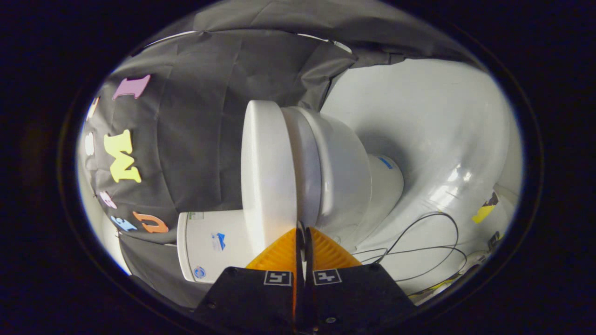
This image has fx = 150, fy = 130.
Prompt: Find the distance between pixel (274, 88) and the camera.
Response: 78.7 centimetres.

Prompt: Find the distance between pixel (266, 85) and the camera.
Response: 75.5 centimetres.

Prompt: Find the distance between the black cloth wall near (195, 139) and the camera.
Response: 71.9 centimetres.

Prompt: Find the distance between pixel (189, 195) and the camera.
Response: 84.6 centimetres.

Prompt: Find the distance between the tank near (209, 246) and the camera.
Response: 37.2 centimetres.

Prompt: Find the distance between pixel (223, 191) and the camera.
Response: 101.3 centimetres.

